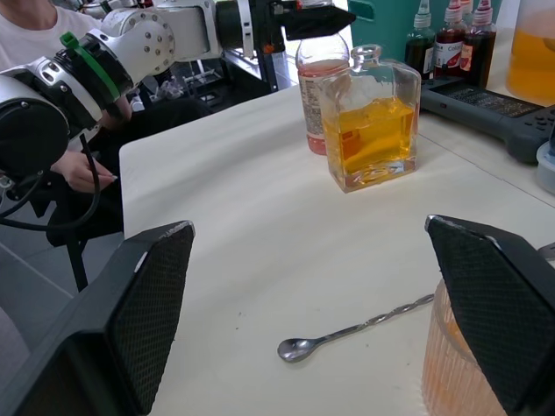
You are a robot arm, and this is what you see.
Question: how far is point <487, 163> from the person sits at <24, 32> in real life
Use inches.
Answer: Estimated: 41 inches.

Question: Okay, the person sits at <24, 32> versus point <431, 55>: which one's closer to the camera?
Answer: Point <431, 55> is closest.

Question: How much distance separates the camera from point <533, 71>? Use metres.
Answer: It's 0.43 metres away.

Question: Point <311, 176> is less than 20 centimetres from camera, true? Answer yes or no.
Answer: No.

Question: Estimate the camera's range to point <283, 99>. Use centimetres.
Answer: I'd estimate 63 centimetres.

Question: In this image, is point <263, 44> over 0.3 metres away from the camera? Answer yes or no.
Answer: Yes.

